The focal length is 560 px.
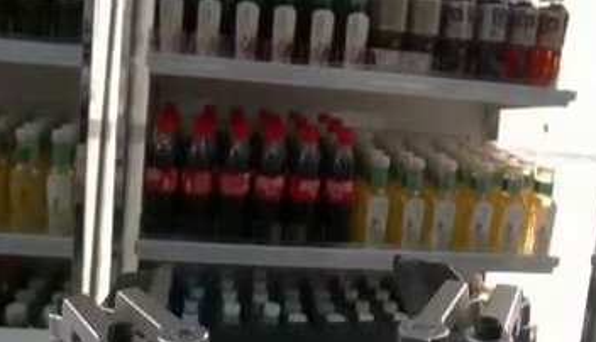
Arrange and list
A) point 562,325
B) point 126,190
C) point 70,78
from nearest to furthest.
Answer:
1. point 126,190
2. point 70,78
3. point 562,325

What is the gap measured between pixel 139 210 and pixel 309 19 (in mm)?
493

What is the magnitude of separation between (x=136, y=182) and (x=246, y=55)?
318 mm

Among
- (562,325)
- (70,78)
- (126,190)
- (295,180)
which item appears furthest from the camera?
(562,325)

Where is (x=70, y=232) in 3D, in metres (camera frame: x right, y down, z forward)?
(-0.428, 0.115, 1.038)

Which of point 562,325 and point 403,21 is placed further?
point 562,325

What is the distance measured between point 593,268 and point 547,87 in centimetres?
36.9

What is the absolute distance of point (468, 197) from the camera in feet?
3.81

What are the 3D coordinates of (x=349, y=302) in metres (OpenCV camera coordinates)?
(0.111, 0.285, 1.241)

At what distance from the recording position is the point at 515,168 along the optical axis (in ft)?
3.93

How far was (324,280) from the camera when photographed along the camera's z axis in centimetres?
135.9

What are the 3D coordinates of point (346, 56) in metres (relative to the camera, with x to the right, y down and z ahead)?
(0.094, -0.226, 1.109)

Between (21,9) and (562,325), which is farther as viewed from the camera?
(562,325)

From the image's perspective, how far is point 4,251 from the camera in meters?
1.01

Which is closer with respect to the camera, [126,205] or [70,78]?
[126,205]

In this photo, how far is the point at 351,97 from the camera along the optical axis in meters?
1.43

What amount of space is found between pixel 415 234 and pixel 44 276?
797mm

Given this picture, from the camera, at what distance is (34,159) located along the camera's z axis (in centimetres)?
102.8

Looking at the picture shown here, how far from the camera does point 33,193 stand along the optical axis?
1.03 metres

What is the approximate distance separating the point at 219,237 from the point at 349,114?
52.8cm

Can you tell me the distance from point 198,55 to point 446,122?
733 millimetres

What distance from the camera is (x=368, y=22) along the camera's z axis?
3.620 feet

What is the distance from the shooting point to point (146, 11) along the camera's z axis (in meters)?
0.98
